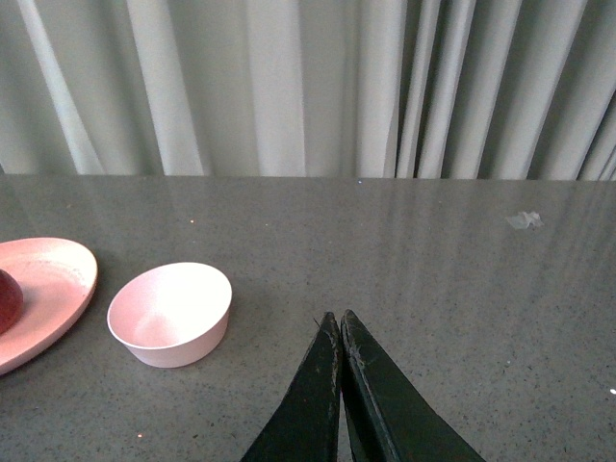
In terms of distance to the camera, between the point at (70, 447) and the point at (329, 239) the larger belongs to the point at (329, 239).
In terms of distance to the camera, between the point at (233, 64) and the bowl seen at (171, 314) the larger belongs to the point at (233, 64).
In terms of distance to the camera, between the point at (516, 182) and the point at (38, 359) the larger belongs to the point at (516, 182).
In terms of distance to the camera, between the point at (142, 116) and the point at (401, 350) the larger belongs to the point at (142, 116).
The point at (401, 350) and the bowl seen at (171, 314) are 25.0 cm apart.
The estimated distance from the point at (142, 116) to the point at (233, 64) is 20.8 cm.
